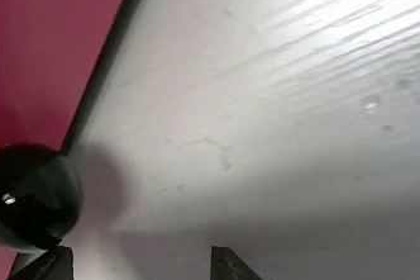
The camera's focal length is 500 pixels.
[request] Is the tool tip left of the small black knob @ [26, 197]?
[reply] no
